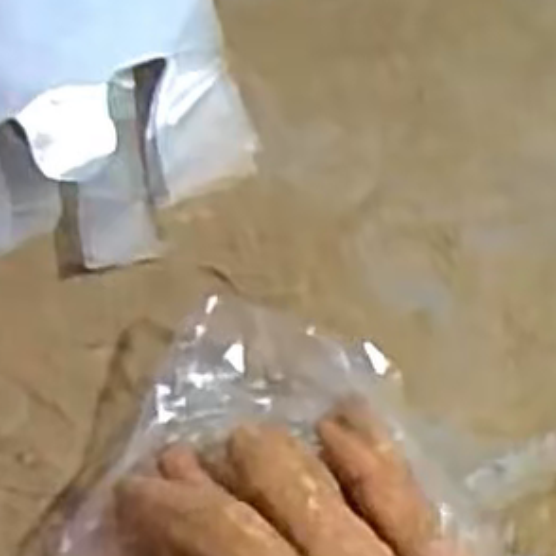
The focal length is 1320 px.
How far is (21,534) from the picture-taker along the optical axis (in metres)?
0.605

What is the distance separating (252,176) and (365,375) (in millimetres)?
150

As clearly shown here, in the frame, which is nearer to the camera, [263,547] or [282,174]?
[263,547]

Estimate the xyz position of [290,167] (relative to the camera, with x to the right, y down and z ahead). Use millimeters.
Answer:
(6, -60, 718)

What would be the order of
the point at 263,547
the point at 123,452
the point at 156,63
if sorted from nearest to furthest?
the point at 263,547, the point at 123,452, the point at 156,63

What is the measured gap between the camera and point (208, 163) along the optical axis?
2.320 ft

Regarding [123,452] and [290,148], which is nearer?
[123,452]

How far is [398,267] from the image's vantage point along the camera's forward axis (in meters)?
0.704

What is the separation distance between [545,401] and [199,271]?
0.186 meters

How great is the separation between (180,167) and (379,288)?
123 millimetres

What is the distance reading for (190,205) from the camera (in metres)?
0.695

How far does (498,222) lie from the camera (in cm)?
72.2

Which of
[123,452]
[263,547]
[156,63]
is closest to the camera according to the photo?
[263,547]

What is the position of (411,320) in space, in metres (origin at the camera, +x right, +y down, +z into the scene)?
(0.069, 0.022, 0.688)

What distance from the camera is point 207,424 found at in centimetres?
63.3

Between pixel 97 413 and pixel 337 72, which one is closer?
pixel 97 413

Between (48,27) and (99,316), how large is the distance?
6.22 inches

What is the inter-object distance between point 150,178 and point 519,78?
0.224 meters

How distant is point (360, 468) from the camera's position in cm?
59.1

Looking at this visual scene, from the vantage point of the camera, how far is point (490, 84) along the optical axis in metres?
0.759

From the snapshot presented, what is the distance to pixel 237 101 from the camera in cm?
72.3

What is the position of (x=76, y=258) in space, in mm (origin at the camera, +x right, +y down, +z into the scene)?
(-103, -10, 672)

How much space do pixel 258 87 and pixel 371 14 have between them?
0.100 metres
